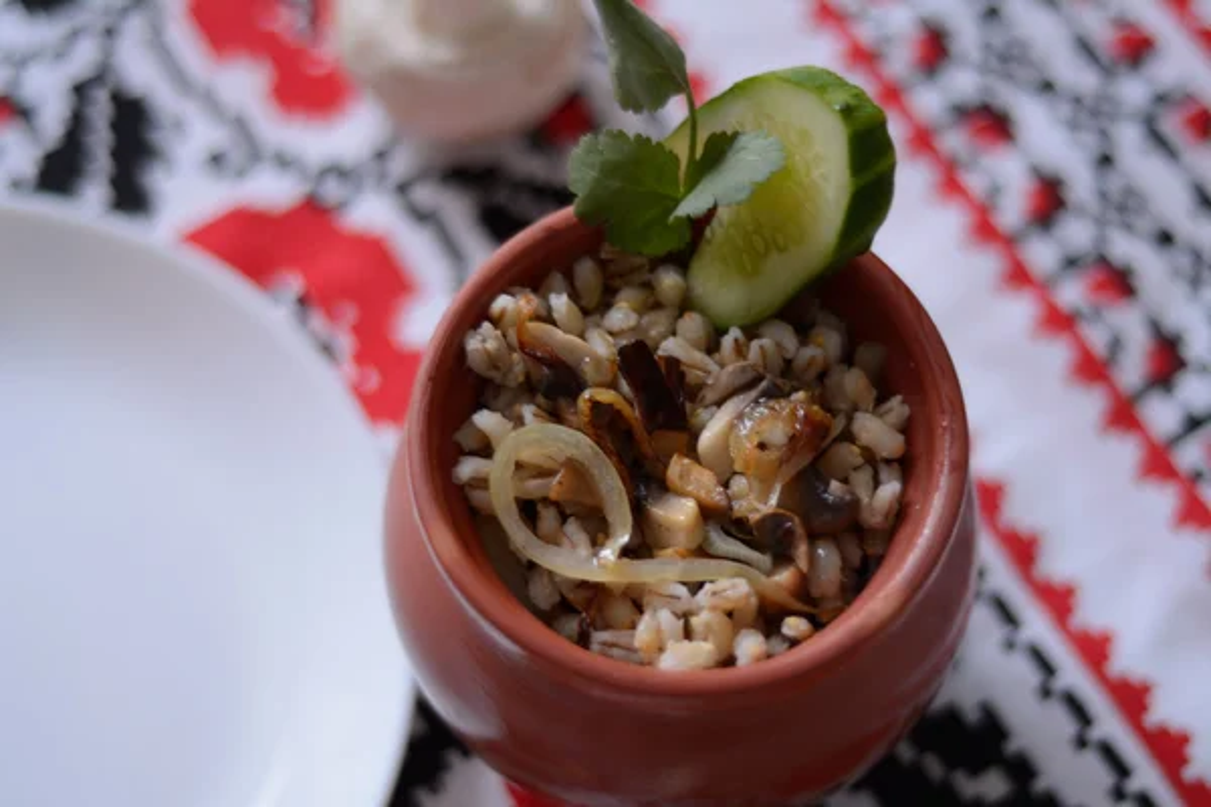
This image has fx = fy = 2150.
Could a parallel gripper set to 0.08m close around the cucumber slice seen at <792, 196>? Write 1 for yes and 0 for no.
Answer: 1
I'm wondering whether the sliced mushroom seen at <776, 436> is less wide than 0.03m. Write 1 for yes and 0 for no.
Answer: 1
Would the green herb leaf seen at <628, 190> go between two walls 0.07m apart? Write 1 for yes and 0 for no.
Answer: 1
For my lab report, what is the width of the food in pot seen at <679, 465>?
Answer: 0.084m
